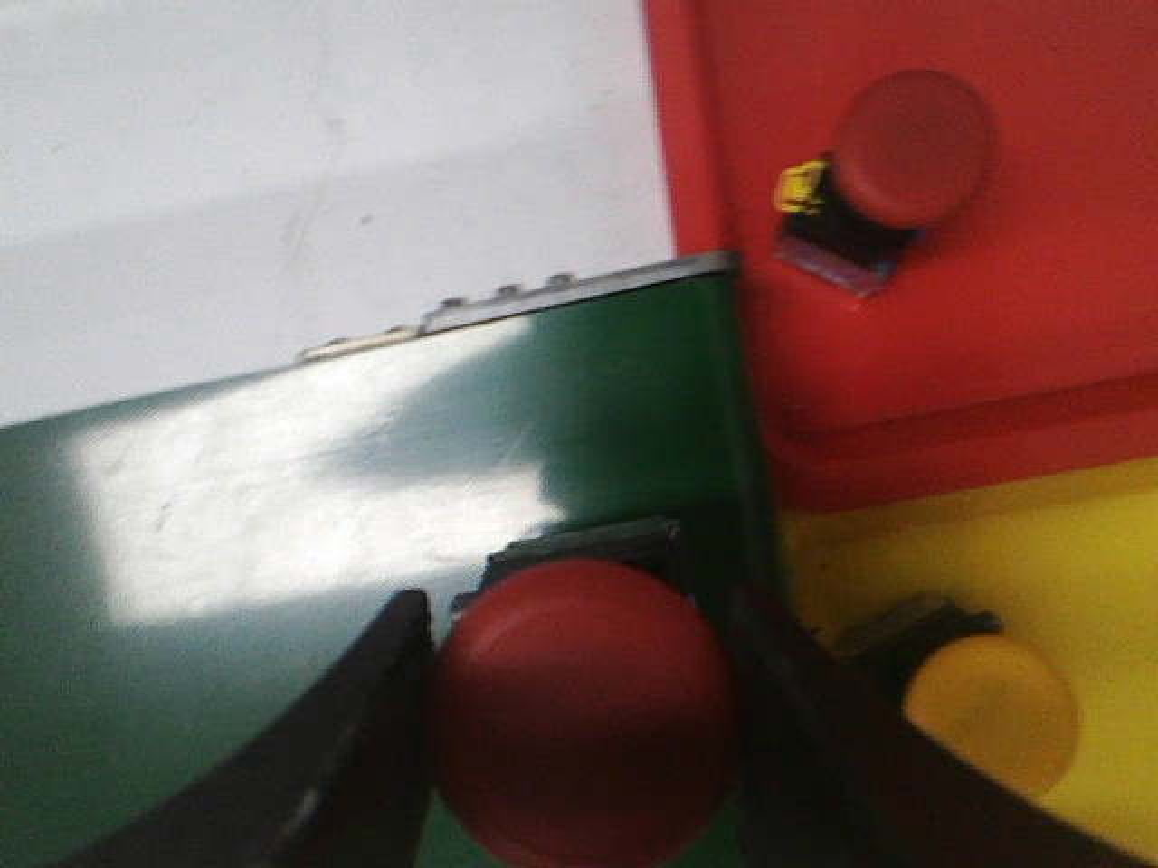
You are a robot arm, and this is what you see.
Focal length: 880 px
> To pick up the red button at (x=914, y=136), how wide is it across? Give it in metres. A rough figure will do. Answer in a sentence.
The true width of the red button at (x=914, y=136) is 0.03 m.
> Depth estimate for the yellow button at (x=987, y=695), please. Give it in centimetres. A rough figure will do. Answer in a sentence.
The yellow button at (x=987, y=695) sits 19 cm from the camera.
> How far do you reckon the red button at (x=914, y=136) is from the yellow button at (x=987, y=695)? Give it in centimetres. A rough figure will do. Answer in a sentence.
The direct distance between the red button at (x=914, y=136) and the yellow button at (x=987, y=695) works out to 12 cm.
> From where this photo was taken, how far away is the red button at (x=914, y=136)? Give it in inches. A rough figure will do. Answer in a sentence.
The range from the camera to the red button at (x=914, y=136) is 8 in.
